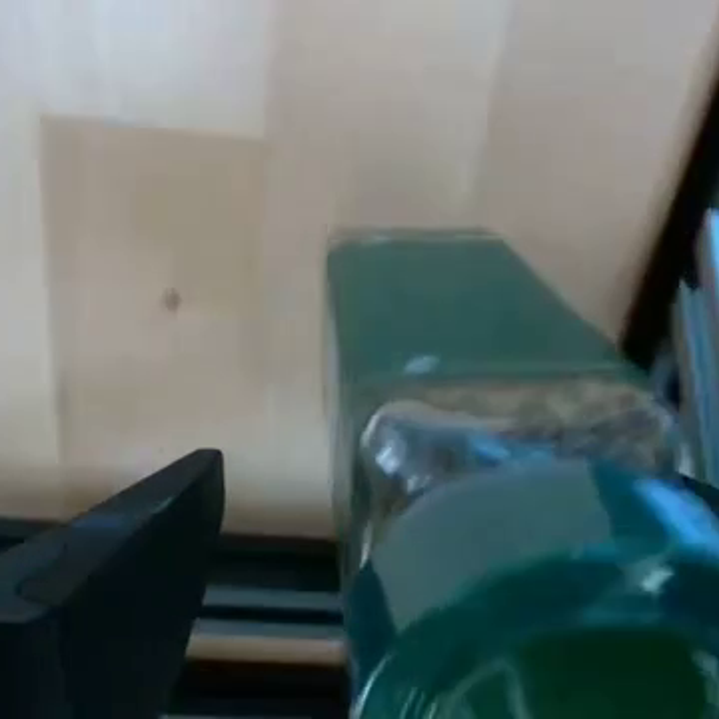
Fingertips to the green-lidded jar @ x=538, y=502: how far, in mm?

roughly 53 mm

